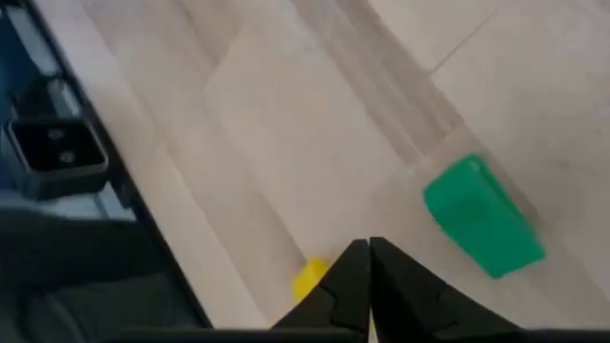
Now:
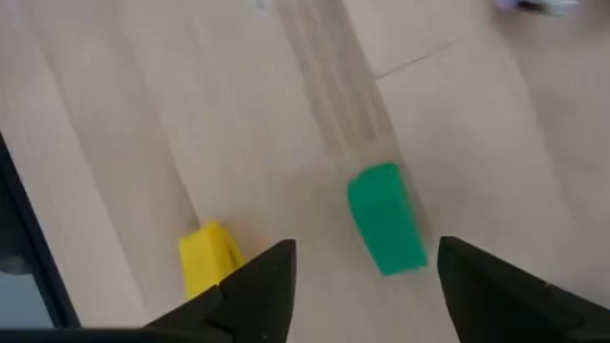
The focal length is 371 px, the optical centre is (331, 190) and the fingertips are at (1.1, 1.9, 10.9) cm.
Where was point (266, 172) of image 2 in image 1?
[351, 199]
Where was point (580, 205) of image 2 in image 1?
out of view
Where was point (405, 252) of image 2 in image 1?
[513, 248]
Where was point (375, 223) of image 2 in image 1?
[464, 222]
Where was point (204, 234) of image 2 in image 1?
[310, 267]
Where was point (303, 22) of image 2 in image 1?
[346, 46]
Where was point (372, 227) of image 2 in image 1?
[461, 226]
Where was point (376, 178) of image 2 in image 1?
[452, 174]
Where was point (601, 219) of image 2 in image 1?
out of view
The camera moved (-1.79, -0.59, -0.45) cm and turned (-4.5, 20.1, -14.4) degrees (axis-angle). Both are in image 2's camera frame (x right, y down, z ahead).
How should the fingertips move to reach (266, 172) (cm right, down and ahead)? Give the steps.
Same point in image 1: (351, 199)
Lens distortion: small
Corrected for the turn = (351, 199) rotated by (4.5, -20.1, 14.4) degrees = (220, 158)
Disparity in x = 220 - 266 = -46 px
Pixels from centre = 220 - 331 = -111 px
Depth = (focal length * move right - pixels from centre * move ahead) / disparity = (371 * (-1.79) - (-111) * (-0.45)) / (-46) = (-664.09 - 49.95) / (-46) = -714.04 / (-46) = 15.5 cm
Right of the camera = (x - centre x) * depth / focal length = (266 - 331) * 15.5 / 371 = -2.7 cm
Down from the camera = (y - centre y) * depth / focal length = (172 - 190) * 15.5 / 371 = -0.8 cm
From the fingertips = (right, down, depth) - fingertips = (-2.7, -0.8, 15.5) - (1.1, 1.9, 10.9) = (-3.8, -2.7, 4.6) cm
Between the fingers? no
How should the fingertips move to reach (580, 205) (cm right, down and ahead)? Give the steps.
Same point in image 1: out of view, so can't triangulate
Estimated depth ~ 12.7 cm
Right of the camera = (x - centre x) * depth / focal length = (580 - 331) * 12.7 / 371 = 8.5 cm
Down from the camera = (y - centre y) * depth / focal length = (205 - 190) * 12.7 / 371 = 0.5 cm
From the fingertips = (right, down, depth) - fingertips = (8.5, 0.5, 12.7) - (1.1, 1.9, 10.9) = (7.4, -1.4, 1.8) cm
Between the fingers? no
